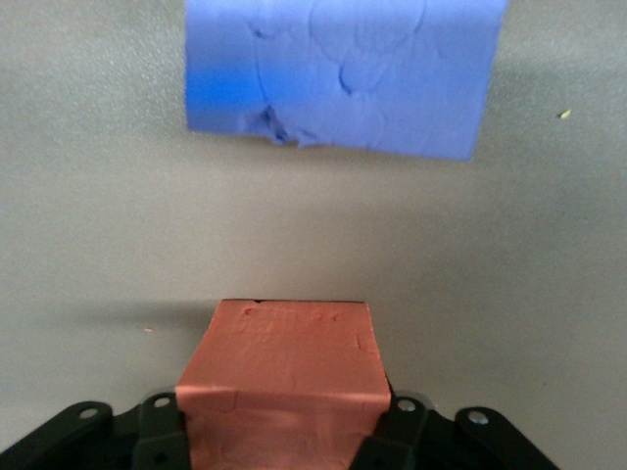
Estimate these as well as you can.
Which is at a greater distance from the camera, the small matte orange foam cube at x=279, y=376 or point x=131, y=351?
Point x=131, y=351

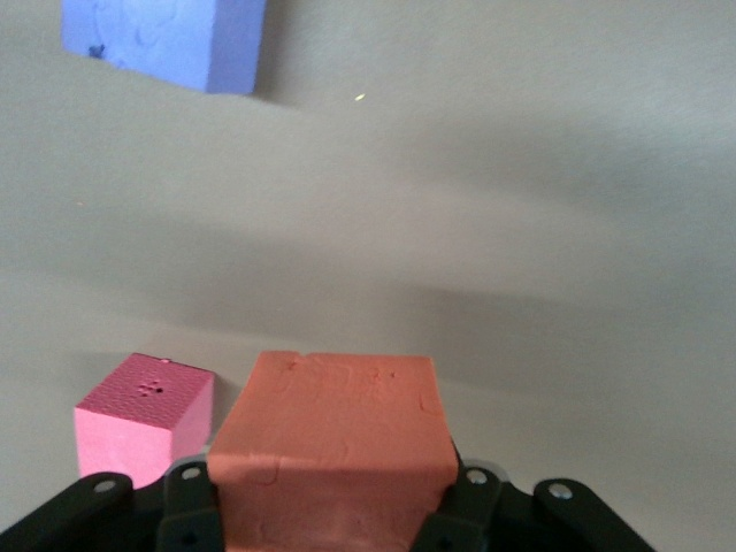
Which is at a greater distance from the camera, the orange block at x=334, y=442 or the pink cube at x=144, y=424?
The pink cube

